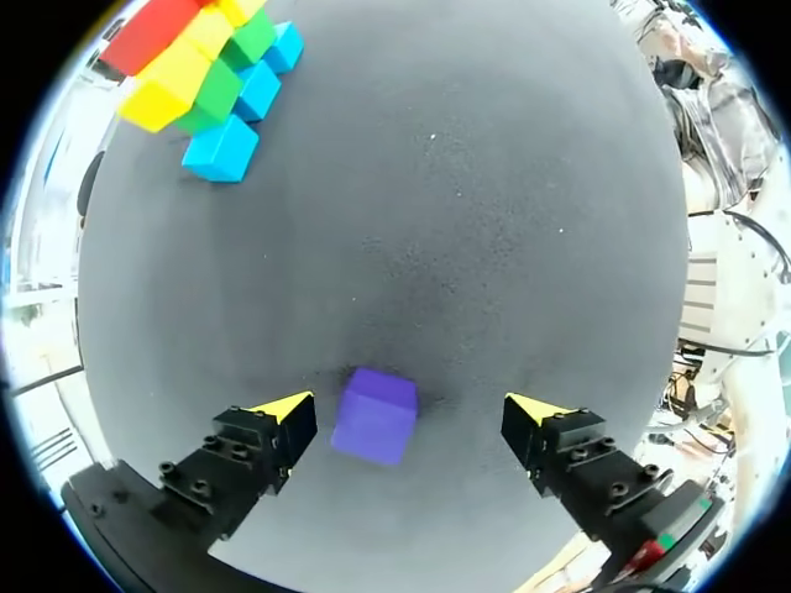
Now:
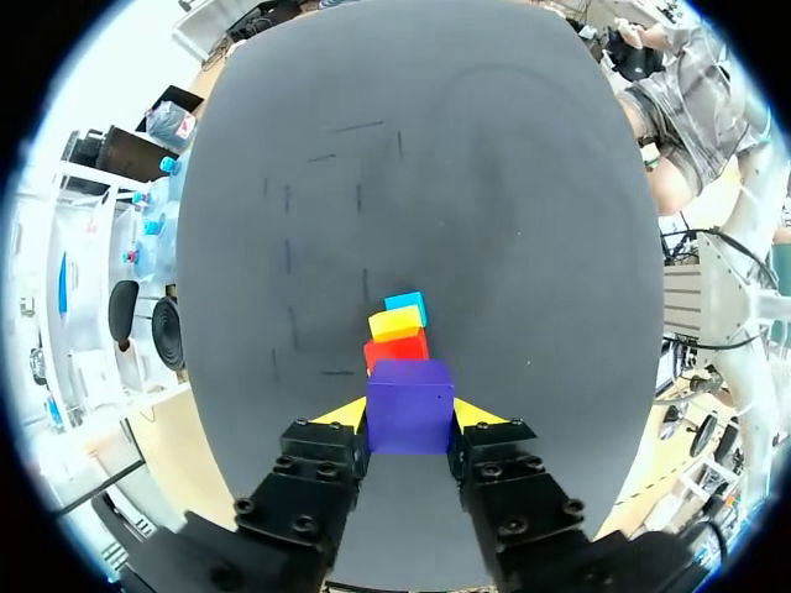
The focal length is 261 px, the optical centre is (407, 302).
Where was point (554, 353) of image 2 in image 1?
[492, 140]
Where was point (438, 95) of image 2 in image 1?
out of view
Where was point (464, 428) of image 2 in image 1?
on the gripper
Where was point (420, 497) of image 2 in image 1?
[200, 392]
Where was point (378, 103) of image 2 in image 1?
out of view
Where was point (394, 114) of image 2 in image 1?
out of view
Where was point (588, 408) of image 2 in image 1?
[569, 305]
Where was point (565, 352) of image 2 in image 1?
[517, 148]
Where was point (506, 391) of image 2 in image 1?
[375, 172]
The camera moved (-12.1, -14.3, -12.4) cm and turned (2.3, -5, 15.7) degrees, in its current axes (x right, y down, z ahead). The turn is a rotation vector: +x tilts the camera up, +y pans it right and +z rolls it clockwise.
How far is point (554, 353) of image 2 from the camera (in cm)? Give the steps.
Match in image 1: (492, 140)
Lens distortion: too large to triangulate
Estimated depth ~ 23.5 cm
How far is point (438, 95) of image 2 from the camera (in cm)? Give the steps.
Match in image 1: out of view, so can't triangulate
Estimated depth ~ 23.1 cm
